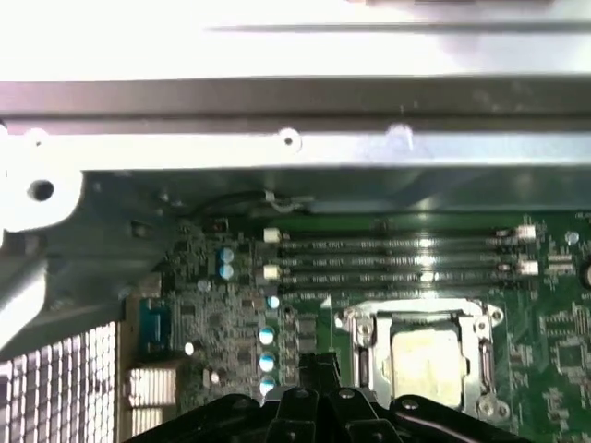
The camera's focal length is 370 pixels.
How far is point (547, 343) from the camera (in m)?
0.223
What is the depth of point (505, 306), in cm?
22.5
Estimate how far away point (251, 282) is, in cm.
22.1
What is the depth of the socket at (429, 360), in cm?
22.2
